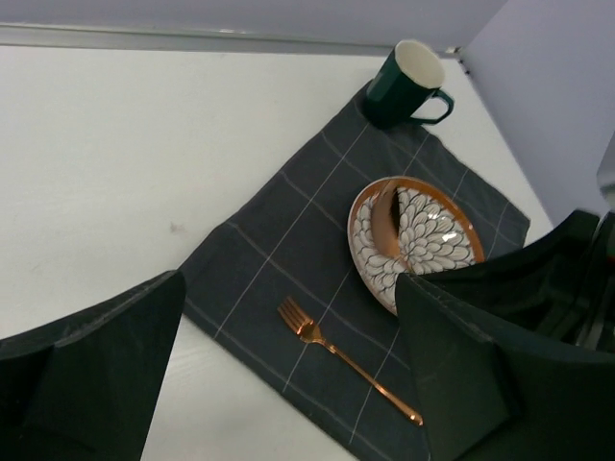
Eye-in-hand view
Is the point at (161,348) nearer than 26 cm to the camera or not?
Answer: yes
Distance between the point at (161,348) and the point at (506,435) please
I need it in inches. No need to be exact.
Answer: Approximately 4 in.
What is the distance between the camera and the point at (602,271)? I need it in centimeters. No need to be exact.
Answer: That's 16 cm.
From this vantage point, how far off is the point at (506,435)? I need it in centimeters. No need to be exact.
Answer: Close to 7 cm.
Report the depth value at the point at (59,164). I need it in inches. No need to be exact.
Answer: I'd estimate 15 in.
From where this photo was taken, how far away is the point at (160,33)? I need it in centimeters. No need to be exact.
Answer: Looks like 52 cm.
